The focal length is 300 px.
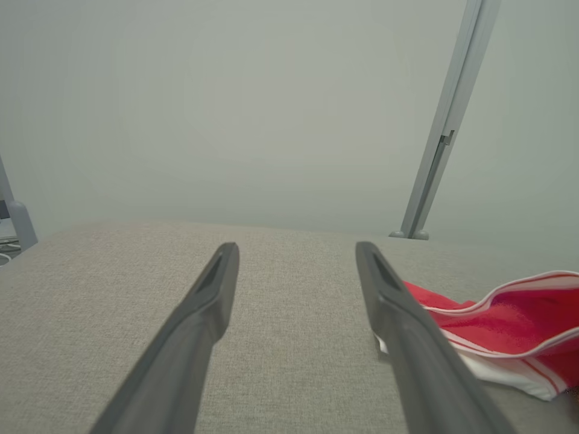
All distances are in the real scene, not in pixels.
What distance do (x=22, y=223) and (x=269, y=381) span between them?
0.86 meters

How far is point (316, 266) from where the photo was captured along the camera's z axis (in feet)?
1.16

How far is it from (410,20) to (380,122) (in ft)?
0.64

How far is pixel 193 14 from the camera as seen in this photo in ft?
1.87

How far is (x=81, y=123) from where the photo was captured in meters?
0.65

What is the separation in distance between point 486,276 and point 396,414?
0.832ft

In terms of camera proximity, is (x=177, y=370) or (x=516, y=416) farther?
(x=516, y=416)

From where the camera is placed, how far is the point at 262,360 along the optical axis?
0.743ft

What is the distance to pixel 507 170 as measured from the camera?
0.70 meters

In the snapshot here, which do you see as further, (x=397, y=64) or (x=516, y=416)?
(x=397, y=64)

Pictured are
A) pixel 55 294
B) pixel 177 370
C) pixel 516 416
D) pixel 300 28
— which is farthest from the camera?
pixel 300 28

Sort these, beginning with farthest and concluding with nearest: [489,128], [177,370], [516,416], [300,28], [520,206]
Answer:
[520,206] > [489,128] > [300,28] > [516,416] > [177,370]

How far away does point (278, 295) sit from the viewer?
0.976 ft

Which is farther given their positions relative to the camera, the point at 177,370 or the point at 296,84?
the point at 296,84

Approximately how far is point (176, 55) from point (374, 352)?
63.7cm

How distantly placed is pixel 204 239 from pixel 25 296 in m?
0.19

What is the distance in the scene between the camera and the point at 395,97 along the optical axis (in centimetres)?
63.2

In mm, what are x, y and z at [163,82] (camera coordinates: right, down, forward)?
(-256, -274, 621)

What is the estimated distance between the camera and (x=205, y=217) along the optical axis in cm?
74.8

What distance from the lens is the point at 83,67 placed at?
0.61 m

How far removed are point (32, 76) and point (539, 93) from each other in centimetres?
108.0

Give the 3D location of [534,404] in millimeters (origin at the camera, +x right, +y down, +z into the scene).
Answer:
(186, 143, 201)

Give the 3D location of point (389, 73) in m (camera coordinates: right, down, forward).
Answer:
(0.209, -0.298, 0.612)
